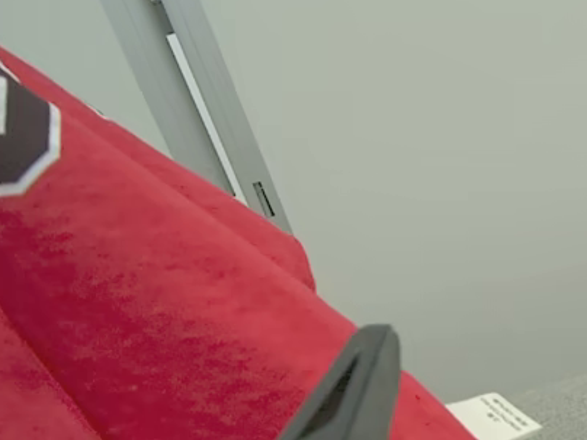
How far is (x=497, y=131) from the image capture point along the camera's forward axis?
681 mm

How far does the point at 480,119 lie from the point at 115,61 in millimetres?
339

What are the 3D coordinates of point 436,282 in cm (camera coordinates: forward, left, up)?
(73.5, -14.4, -6.3)

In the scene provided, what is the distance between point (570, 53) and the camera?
0.649 meters

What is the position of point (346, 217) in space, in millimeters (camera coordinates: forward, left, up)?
(735, -53, 3)

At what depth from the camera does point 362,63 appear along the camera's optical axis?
0.692m

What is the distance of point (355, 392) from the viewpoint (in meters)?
0.096

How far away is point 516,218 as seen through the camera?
0.700m

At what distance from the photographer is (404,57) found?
2.239 ft

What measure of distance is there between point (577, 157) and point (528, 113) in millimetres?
66

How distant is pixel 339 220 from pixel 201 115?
0.526ft

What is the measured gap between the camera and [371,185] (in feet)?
2.366

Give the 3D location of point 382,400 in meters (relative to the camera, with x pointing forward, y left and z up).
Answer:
(0.098, -0.012, -0.025)

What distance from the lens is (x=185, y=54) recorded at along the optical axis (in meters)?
0.728

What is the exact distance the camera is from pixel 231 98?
72.7cm

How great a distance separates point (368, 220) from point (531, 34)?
23.8 centimetres
